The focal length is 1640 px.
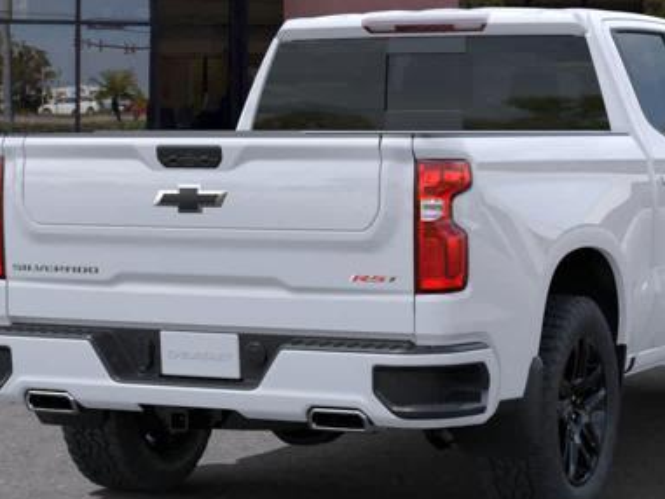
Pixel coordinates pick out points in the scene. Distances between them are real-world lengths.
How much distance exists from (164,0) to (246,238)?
24.7m

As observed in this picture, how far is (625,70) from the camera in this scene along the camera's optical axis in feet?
22.7

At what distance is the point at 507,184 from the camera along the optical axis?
5.58 m

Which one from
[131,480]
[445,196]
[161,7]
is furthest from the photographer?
[161,7]

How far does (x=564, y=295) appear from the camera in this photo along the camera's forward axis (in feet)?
20.2

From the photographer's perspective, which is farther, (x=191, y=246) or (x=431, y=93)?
(x=431, y=93)

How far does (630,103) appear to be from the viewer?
678 cm

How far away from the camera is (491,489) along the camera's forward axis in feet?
19.4

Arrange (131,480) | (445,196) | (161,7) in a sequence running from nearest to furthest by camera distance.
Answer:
1. (445,196)
2. (131,480)
3. (161,7)

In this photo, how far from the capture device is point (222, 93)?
30.3 m

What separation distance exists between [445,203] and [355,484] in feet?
6.08

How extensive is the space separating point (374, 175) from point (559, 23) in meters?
1.85

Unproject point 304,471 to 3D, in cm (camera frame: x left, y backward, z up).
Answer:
(12, -706, -95)

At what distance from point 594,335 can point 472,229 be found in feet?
3.22

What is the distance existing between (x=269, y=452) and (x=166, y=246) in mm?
1969

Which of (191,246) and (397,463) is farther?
(397,463)

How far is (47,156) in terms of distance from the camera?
19.6 feet

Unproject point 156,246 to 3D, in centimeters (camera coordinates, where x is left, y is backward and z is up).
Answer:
(62, -579, 1)

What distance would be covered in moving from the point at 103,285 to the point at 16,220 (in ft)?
1.44

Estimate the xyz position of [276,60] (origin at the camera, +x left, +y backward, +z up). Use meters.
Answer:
(0.26, -7.53, 0.87)

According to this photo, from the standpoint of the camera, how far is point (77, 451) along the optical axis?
660 cm

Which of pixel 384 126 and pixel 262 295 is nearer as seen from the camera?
pixel 262 295

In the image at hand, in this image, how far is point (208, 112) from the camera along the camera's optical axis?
98.8ft
